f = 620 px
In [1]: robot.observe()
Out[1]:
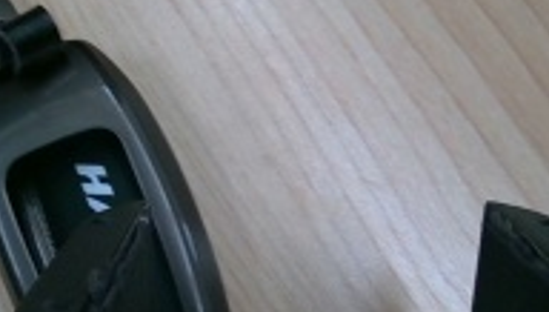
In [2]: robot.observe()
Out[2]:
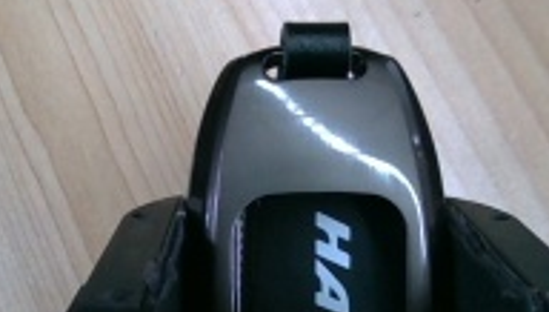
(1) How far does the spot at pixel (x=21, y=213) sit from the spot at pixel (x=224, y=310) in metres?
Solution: 0.114
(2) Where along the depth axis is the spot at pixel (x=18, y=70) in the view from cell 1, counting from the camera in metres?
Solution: 0.128
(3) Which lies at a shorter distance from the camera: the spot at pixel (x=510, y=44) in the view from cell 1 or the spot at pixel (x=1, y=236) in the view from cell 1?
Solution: spot at pixel (x=1, y=236) in the view from cell 1
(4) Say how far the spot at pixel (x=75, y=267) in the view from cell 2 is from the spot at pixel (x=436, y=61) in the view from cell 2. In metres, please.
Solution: 0.119
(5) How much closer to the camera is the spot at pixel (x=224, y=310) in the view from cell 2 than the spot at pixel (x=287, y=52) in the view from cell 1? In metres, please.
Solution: 0.073
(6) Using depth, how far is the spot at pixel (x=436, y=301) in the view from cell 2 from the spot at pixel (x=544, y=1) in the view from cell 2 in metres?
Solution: 0.137
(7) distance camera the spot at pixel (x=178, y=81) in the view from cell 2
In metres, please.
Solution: 0.185
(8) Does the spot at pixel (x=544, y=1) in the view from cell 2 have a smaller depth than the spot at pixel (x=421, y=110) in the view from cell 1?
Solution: No.
